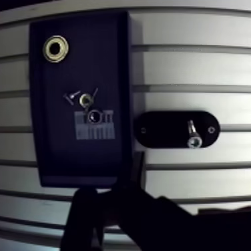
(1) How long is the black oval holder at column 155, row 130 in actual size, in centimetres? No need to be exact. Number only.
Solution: 11
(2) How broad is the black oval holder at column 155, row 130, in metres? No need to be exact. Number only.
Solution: 0.05
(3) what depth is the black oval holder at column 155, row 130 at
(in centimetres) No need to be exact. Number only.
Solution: 31
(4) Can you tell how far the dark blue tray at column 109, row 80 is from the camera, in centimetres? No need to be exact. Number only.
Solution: 30
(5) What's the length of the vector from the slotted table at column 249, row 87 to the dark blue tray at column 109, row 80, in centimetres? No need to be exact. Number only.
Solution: 18
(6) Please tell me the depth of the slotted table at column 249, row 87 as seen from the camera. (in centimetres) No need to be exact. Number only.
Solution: 32
